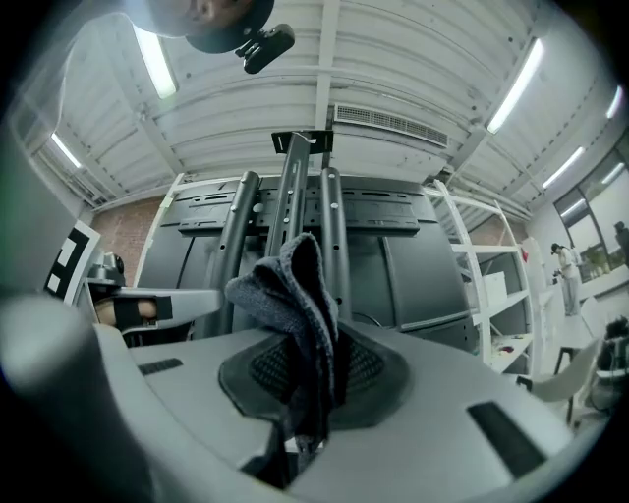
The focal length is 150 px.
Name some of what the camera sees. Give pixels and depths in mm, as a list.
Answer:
- posts [292, 201]: 356 mm

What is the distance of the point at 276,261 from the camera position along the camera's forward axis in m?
0.088

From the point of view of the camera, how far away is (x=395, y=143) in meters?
1.196

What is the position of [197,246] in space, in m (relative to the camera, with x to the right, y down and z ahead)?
(-0.389, -0.012, 0.403)

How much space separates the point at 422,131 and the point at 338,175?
1.550m

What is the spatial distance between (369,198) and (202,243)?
516mm

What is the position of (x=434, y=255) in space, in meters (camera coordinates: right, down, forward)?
(0.360, 0.019, 0.390)

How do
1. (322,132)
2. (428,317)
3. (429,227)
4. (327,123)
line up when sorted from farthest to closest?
1. (327,123)
2. (322,132)
3. (429,227)
4. (428,317)

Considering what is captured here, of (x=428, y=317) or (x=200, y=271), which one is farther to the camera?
(x=200, y=271)

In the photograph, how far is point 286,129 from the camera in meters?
1.362

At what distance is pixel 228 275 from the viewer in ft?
0.790

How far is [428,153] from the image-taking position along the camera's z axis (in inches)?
47.66

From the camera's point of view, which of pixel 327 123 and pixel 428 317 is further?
pixel 327 123

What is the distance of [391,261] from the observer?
0.381 meters

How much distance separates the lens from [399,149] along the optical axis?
124.3 centimetres

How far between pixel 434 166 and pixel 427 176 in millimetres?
159

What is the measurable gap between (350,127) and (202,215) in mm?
1414

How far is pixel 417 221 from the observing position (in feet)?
1.111
